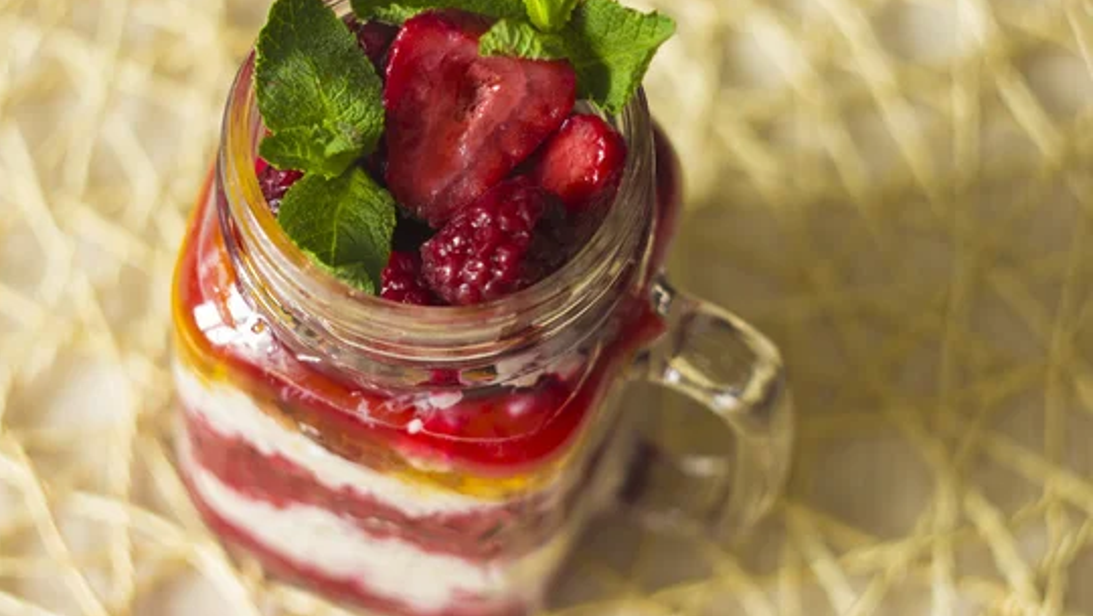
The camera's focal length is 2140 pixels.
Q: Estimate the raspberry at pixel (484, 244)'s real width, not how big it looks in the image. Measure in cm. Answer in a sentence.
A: The true width of the raspberry at pixel (484, 244) is 1.5 cm.
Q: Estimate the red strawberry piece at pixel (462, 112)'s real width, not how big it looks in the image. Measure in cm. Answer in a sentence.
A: The true width of the red strawberry piece at pixel (462, 112) is 2.6 cm.
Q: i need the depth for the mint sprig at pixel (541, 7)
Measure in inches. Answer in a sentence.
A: Seen from the camera, the mint sprig at pixel (541, 7) lies at a depth of 13.3 in.
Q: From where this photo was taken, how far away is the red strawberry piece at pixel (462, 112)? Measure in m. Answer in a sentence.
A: The camera sees the red strawberry piece at pixel (462, 112) at a depth of 0.341 m.
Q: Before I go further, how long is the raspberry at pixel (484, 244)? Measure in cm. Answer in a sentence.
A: Judging from the image, the raspberry at pixel (484, 244) is about 2.2 cm long.
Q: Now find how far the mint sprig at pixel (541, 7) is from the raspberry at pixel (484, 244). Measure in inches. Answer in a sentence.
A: The estimated distance from the mint sprig at pixel (541, 7) to the raspberry at pixel (484, 244) is 1.6 in.
